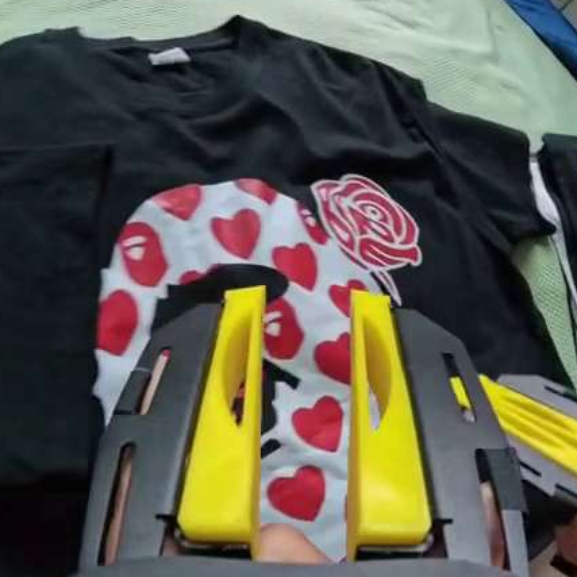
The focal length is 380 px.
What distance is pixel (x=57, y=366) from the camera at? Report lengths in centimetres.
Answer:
approx. 19 cm
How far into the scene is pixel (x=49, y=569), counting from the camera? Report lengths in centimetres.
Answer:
approx. 15 cm
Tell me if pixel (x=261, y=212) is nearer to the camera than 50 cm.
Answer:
yes
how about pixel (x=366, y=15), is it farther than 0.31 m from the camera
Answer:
yes
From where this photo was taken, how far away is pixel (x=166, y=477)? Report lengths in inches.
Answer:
approx. 3 in
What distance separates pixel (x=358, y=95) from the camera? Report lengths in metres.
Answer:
approx. 0.38 m
